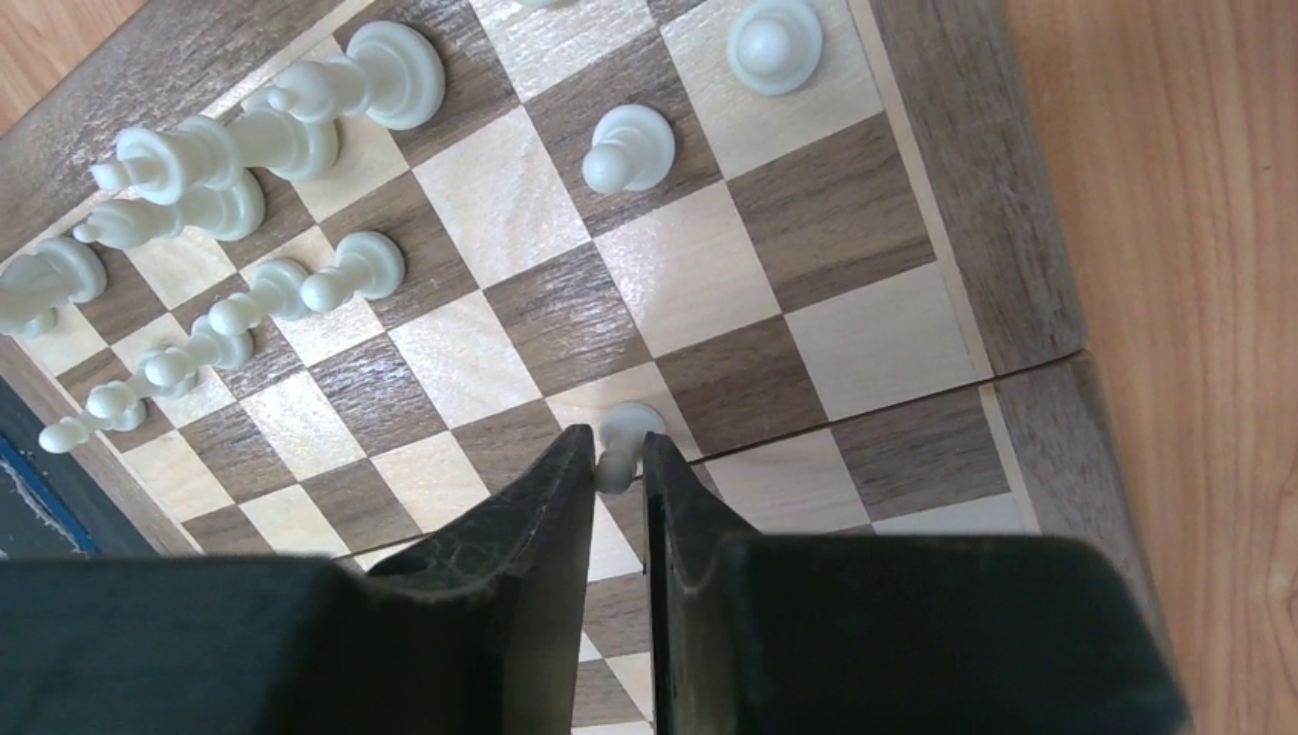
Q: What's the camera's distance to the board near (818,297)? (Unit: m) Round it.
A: 0.13 m
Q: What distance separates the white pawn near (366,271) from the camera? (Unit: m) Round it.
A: 0.15 m
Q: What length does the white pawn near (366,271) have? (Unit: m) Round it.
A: 0.02 m
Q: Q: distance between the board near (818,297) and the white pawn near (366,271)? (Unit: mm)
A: 98 mm
